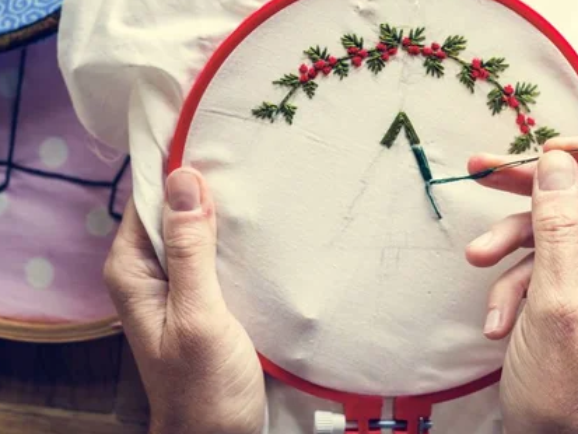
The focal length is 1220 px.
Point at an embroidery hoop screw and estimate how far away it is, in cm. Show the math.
Pixel: (342, 424)
Opposite edges: (312, 426), (434, 424)
Span in the image = √((434 - 312)² + (426 - 424)²) = 122 px
True span ≈ 4.9 cm
Distance from the camera = focal length · true span / span in the image = 1220 · 4.9 / 122 = 49.0 cm
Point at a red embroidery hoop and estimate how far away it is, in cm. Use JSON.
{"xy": [351, 401], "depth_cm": 49.5}
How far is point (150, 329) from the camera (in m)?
0.508
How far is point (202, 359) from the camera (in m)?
0.489
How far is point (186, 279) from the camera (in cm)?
47.8
